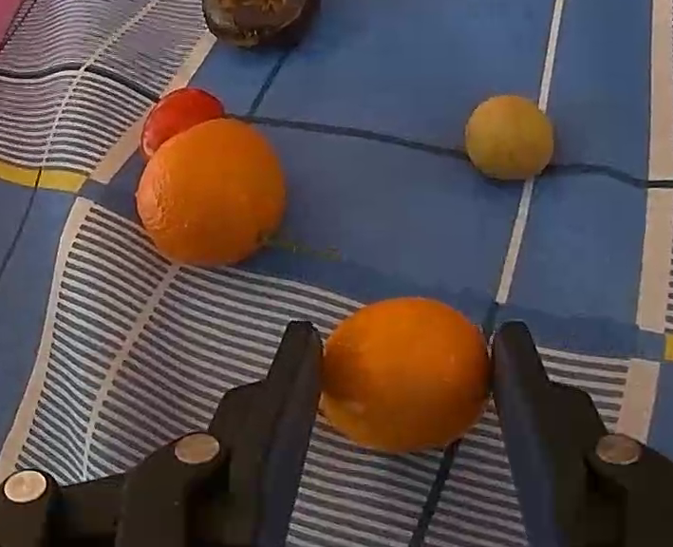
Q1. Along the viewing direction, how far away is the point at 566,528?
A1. 0.069 m

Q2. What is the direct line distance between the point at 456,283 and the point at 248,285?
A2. 0.058 m

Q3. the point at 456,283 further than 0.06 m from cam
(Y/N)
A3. Y

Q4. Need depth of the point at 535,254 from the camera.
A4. 0.149 m

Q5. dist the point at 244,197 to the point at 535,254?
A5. 0.078 m

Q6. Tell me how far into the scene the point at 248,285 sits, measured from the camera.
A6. 0.166 m

